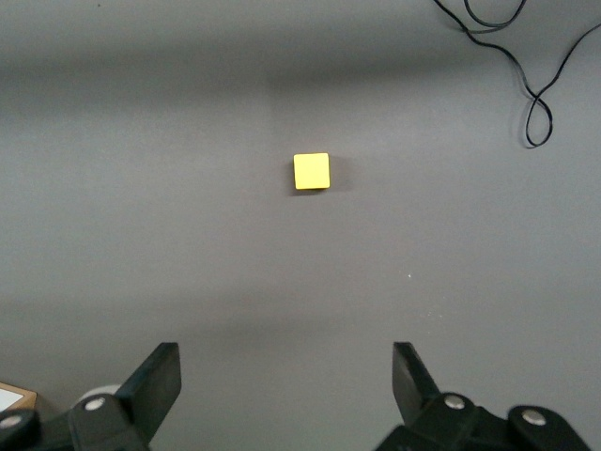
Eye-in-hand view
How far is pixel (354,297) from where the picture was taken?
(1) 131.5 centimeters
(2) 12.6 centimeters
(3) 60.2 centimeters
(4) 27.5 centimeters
(3) 60.2 centimeters
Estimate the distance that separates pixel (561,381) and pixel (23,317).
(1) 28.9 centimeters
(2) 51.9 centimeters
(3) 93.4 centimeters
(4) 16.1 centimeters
(3) 93.4 centimeters
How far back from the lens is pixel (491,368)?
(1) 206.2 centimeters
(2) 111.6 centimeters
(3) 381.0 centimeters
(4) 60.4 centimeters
(4) 60.4 centimeters
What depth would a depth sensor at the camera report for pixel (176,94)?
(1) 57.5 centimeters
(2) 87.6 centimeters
(1) 57.5 centimeters
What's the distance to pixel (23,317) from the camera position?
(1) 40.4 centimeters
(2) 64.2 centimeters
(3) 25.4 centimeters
(2) 64.2 centimeters
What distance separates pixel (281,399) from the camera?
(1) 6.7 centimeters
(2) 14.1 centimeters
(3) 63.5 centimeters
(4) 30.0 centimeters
(3) 63.5 centimeters
